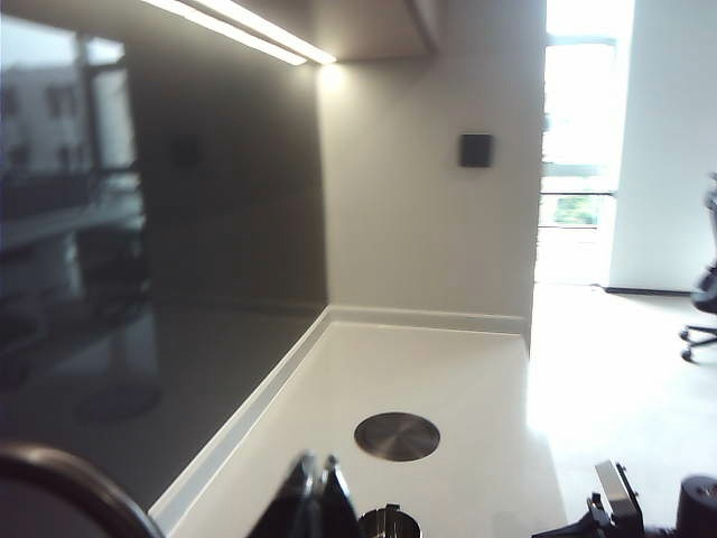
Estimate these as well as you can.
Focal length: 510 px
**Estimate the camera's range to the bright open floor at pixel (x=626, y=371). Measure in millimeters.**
roughly 2828 millimeters

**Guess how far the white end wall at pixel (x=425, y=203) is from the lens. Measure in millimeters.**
roughly 1461 millimeters

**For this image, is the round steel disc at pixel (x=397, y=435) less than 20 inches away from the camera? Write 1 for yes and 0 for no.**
0

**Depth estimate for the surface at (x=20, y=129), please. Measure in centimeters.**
roughly 51.6 centimeters

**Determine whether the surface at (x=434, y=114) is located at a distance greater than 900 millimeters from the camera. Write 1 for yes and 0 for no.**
1

